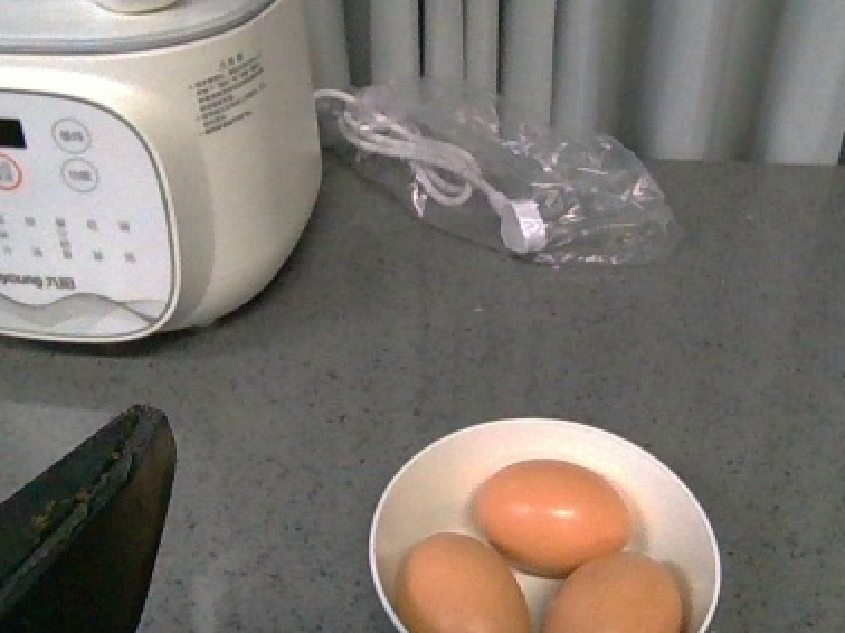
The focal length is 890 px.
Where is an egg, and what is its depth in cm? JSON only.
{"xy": [546, 513], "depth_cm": 32.3}
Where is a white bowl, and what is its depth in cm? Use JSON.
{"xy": [428, 497], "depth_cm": 33.5}
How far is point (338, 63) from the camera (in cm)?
65.0
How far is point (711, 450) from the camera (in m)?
0.406
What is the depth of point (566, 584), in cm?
30.0
